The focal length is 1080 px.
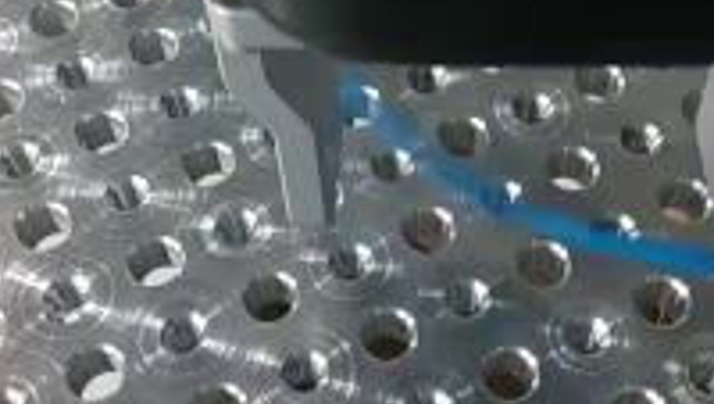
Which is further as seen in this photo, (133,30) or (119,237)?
(133,30)

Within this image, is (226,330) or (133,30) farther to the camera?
(133,30)

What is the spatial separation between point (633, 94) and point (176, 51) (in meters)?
0.085

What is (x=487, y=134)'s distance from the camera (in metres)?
0.192

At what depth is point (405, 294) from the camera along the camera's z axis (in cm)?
17.7

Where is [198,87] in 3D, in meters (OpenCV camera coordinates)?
(-0.029, -0.021, 0.200)

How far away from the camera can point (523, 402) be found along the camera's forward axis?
167mm

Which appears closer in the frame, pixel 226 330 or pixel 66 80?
pixel 226 330

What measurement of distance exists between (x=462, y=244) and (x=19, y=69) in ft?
0.288

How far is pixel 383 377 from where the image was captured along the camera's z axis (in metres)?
0.170

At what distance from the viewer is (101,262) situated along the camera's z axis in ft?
0.598

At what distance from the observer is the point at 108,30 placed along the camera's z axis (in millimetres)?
207

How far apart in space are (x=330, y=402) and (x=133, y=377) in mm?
31

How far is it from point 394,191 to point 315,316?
0.087 ft

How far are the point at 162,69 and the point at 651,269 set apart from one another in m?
0.095

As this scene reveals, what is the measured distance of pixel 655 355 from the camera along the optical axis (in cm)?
17.0

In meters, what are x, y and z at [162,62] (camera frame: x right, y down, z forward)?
(-0.036, -0.026, 0.203)

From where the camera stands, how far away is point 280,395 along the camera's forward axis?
0.556 ft

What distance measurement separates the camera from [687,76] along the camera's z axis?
0.644 ft

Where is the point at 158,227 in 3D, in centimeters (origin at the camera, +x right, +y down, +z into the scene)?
(-3.3, 0.4, 18.5)

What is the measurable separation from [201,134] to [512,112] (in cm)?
5.6
